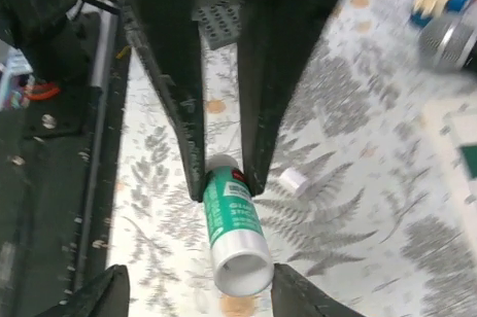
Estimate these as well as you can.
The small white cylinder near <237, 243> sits 18 millimeters from the gripper's fingertips.
